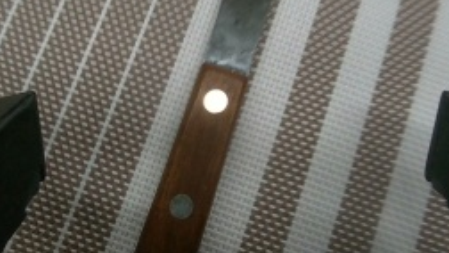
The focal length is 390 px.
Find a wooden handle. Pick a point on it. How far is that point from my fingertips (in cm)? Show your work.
Where the fingertips would meet: at (227, 102), depth ≈ 11.2 cm
Wooden handle: at (173, 234), depth ≈ 9.3 cm
Forward = object depth − fingertip depth = 9.3 − 11.2 = -1.9 cm
Right of the fingertips ≈ -1.4 cm
Down from the fingertips ≈ 3.1 cm
Distance = √(forward² + right² + down²) = √((-1.9)² + (-1.4)² + 3.1²) = 3.9 cm
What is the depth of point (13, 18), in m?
0.113
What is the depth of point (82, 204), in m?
0.105
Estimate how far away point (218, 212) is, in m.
0.105
